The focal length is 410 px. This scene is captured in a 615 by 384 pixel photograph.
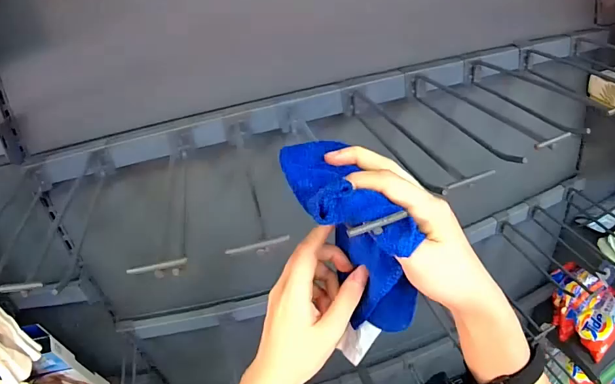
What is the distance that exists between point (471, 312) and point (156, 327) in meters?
0.480

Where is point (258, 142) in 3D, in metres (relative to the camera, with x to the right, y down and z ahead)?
(-0.056, -0.056, 0.451)

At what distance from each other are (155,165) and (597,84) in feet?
2.385

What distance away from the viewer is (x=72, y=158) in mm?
404

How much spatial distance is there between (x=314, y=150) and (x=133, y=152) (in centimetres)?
23.0

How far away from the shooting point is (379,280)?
27.9cm

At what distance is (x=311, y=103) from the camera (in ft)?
1.429

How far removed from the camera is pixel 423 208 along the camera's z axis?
0.247 meters

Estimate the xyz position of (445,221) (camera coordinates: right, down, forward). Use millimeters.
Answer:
(87, 21, 249)

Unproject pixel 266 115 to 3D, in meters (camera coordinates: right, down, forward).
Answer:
(-0.045, -0.082, 0.431)

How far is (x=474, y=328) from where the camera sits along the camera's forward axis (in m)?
0.262

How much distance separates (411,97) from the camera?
18.10 inches

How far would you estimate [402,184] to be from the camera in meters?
0.252

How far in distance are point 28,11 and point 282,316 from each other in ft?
1.332

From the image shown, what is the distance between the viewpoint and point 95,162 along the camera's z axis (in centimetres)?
40.6

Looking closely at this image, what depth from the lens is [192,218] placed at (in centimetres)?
49.0
